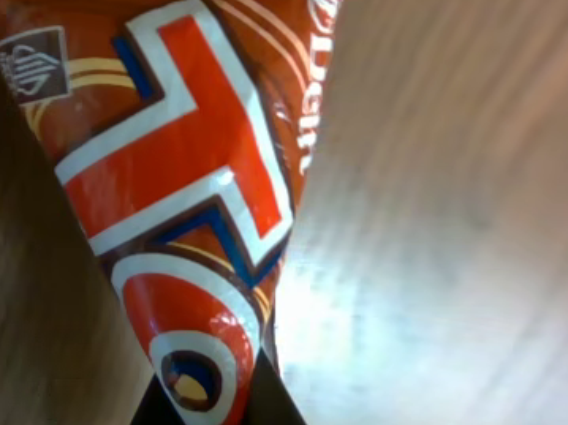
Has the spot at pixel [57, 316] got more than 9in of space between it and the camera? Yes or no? no
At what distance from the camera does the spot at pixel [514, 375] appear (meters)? 0.231m
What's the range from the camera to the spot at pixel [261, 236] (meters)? 0.068m
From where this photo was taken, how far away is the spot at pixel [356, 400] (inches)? 7.7in
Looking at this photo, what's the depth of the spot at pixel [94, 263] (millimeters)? 135mm
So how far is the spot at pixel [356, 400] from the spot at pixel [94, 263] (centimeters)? 11.3cm
